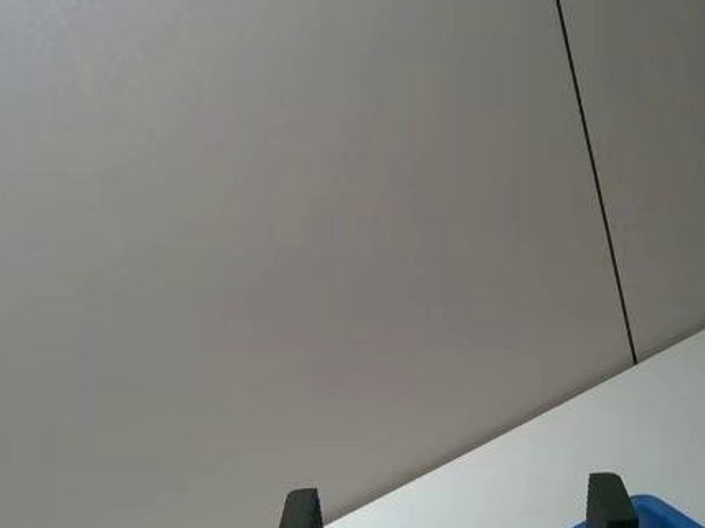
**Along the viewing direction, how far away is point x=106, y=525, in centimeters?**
53.8 centimeters

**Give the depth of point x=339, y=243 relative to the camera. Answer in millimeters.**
559 millimeters

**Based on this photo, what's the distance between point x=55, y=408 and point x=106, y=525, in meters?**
0.107 meters

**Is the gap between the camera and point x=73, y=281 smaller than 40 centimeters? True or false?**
false

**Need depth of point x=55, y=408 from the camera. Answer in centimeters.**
51.6 centimeters

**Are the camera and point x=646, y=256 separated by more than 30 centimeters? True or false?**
true

